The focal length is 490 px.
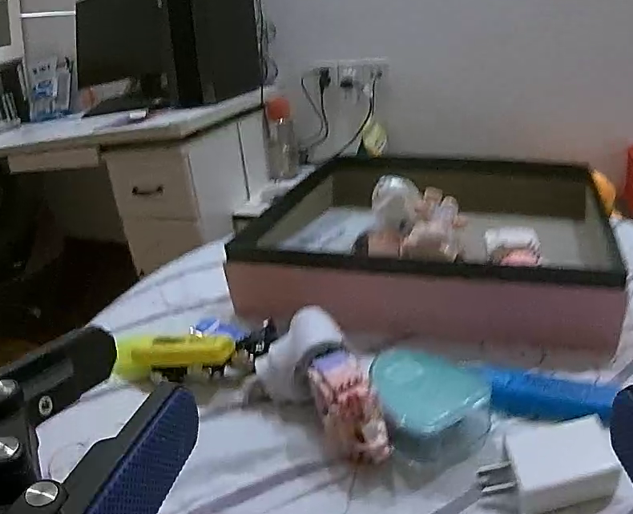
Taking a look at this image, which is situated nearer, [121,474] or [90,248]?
[121,474]

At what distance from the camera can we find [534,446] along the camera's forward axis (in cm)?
20.2

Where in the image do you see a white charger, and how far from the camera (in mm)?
(559,471), 185 mm

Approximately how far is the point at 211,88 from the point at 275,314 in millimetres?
1113

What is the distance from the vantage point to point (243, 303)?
37.3 cm

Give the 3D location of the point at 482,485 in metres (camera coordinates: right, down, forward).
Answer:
(0.075, 0.110, 0.208)

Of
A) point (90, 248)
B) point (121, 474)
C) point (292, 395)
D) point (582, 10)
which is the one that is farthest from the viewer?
point (90, 248)

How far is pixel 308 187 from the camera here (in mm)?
486

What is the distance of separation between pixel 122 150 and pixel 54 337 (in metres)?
0.893

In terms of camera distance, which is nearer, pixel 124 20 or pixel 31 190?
pixel 124 20

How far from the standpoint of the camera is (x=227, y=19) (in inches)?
51.69

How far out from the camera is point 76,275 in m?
2.170

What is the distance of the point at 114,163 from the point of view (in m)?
1.270

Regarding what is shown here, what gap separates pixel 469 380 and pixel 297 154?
4.538 feet

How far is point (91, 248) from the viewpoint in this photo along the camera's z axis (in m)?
2.384

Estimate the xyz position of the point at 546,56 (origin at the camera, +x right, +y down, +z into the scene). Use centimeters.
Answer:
(63.2, -57.5, 120.7)

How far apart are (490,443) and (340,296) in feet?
0.475

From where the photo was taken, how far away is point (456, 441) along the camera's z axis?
0.741 ft
